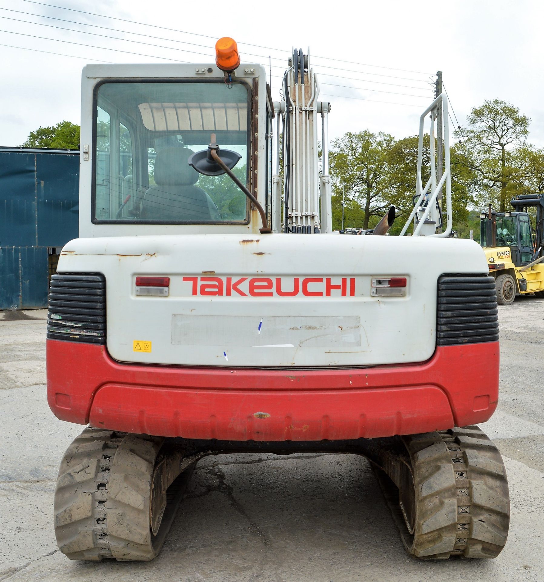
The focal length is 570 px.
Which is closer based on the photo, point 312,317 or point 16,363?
point 312,317

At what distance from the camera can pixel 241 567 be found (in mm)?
2795

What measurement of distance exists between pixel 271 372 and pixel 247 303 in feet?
1.02

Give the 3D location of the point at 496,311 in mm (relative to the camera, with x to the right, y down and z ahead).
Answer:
(1031, 95, 2600)

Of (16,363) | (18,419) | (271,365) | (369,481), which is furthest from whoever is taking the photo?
(16,363)

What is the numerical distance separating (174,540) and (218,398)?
117 cm

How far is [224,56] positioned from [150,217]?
913mm

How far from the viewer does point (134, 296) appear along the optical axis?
249 centimetres

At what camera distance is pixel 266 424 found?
2420 millimetres

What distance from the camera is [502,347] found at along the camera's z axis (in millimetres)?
10156

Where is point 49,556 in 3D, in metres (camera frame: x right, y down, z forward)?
(-1.15, 1.37, 2.93)

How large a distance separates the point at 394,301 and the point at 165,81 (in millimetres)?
1776

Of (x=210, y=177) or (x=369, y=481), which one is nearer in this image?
(x=210, y=177)

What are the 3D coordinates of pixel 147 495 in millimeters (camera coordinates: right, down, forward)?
(-596, 976, 2705)

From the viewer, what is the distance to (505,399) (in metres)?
6.49

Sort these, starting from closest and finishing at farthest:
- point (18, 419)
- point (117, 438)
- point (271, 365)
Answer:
point (271, 365), point (117, 438), point (18, 419)

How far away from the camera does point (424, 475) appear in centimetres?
273

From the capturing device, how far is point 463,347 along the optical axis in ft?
8.19

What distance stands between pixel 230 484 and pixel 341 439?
1727 millimetres

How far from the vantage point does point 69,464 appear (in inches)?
110

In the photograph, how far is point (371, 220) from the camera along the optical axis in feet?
171

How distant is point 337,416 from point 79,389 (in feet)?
3.78

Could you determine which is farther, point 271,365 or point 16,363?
point 16,363
